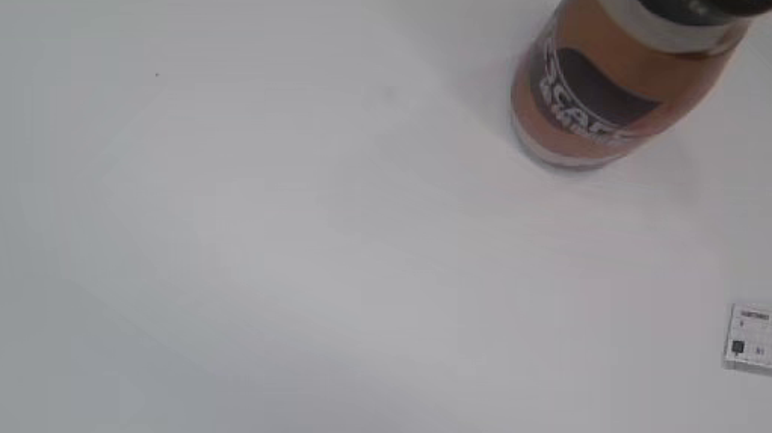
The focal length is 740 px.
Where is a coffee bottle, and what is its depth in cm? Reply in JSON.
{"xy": [615, 68], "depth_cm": 22.2}
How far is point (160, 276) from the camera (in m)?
0.287
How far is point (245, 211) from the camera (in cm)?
29.3
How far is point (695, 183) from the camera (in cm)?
32.6
